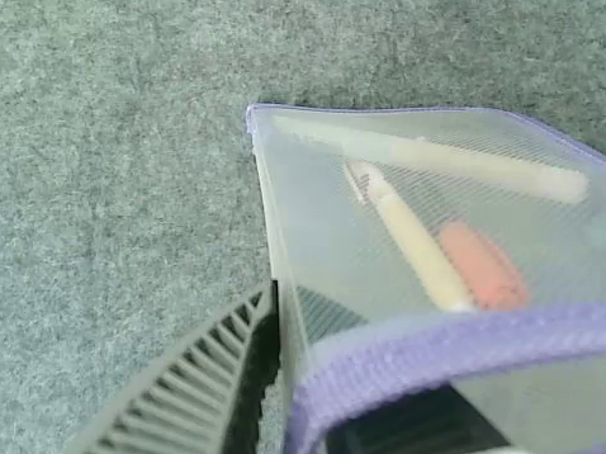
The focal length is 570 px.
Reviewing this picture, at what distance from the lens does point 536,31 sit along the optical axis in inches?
11.26

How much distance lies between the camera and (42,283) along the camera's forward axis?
27.7cm

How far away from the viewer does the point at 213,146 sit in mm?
281

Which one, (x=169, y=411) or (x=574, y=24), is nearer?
(x=169, y=411)

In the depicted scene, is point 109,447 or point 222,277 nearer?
point 109,447

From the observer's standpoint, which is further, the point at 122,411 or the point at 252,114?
the point at 252,114

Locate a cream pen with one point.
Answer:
(430, 155)

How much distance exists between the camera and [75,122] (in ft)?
0.918

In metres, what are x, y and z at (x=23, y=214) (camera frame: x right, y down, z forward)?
(-0.132, -0.006, 0.278)

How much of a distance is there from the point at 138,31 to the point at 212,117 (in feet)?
0.182

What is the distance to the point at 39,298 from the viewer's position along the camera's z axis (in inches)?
10.88

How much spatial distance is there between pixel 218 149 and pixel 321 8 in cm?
8.8

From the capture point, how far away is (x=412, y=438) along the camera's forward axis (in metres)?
0.085

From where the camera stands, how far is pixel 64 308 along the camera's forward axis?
0.276 metres

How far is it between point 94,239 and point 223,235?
0.199 ft

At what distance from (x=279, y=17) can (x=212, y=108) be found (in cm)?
5.7

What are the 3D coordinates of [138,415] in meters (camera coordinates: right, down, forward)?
(-0.025, 0.029, 0.091)

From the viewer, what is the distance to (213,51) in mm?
283

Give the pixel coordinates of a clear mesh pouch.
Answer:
(455, 245)
